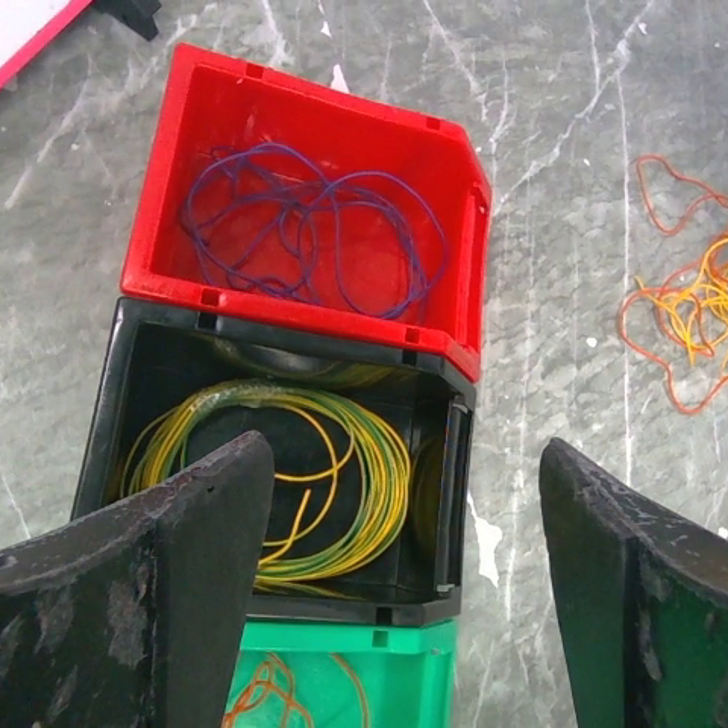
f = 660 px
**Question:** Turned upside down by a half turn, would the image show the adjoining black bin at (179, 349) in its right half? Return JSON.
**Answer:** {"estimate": "yes"}

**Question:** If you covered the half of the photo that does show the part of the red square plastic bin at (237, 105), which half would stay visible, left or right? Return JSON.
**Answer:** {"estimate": "right"}

